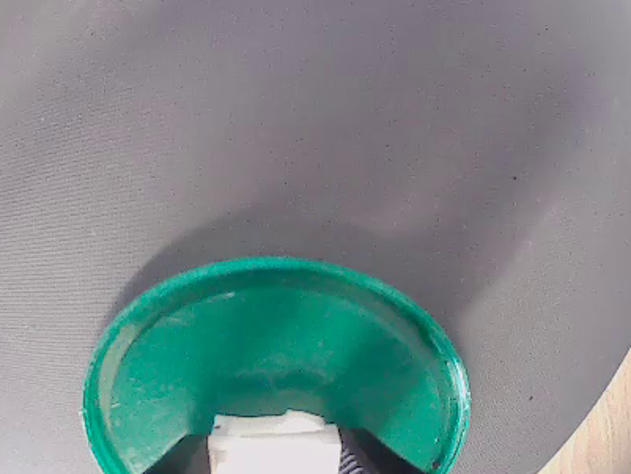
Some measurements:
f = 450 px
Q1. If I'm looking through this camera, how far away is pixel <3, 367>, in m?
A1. The camera is 0.078 m from pixel <3, 367>.

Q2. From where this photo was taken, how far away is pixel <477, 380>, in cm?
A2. The depth is 9.2 cm.

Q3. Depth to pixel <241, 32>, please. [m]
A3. Approximately 0.080 m.

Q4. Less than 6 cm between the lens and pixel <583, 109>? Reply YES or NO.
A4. NO.

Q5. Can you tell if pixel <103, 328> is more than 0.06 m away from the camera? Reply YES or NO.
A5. YES.

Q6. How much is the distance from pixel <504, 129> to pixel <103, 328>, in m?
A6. Roughly 0.096 m in a straight line.

